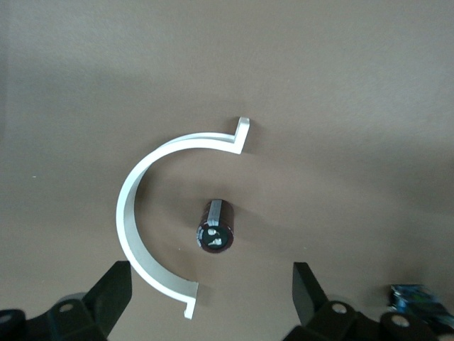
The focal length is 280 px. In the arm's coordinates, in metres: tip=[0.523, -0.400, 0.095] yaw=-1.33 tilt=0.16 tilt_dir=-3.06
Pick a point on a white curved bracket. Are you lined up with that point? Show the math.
White curved bracket: pixel (126, 216)
Spot straight below the gripper: (217, 236)
Offset right in the picture ~ -0.083 m
Offset up in the picture ~ 0.005 m
Picture right, in the arm's axes = (cos(yaw), sin(yaw)) = (cos(-1.33), sin(-1.33)) = (0.238, -0.971)
Picture up, in the arm's axes = (-sin(yaw), cos(yaw)) = (0.971, 0.238)
Move = offset right * picture right + offset up * picture up = -0.083 * (0.238, -0.971) + 0.005 * (0.971, 0.238) = (-0.015, 0.082) m
Goal = tip + move = (0.523, -0.400) + (-0.015, 0.082) = (0.508, -0.318) m
Distance to move = sqrt((-0.015)**2 + 0.082**2) = 0.083 m
Lined up (within 0.02 m)? 0.083 >= 0.02, so no
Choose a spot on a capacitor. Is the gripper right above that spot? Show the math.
Capacitor: pixel (216, 226)
Spot straight below the gripper: (217, 236)
Offset right in the picture ~ 0.000 m
Offset up in the picture ~ 0.009 m
Picture right, in the arm's axes = (cos(yaw), sin(yaw)) = (cos(-1.33), sin(-1.33)) = (0.238, -0.971)
Picture up, in the arm's axes = (-sin(yaw), cos(yaw)) = (0.971, 0.238)
Move = offset right * picture right + offset up * picture up = 0.000 * (0.238, -0.971) + 0.009 * (0.971, 0.238) = (0.009, 0.002) m
Goal = tip + move = (0.523, -0.400) + (0.009, 0.002) = (0.532, -0.398) m
Distance to move = sqrt(0.009**2 + 0.002**2) = 0.009 m
Lined up (within 0.02 m)? 0.009 < 0.02, so yes
